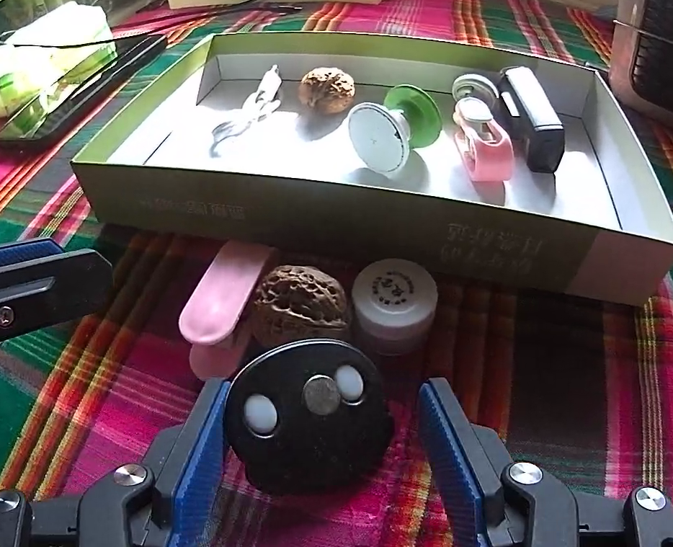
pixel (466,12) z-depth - 15.0 inches
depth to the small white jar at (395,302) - 5.3 inches
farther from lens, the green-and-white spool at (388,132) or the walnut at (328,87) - The walnut
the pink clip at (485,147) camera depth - 7.1 inches
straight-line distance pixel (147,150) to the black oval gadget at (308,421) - 6.8 inches
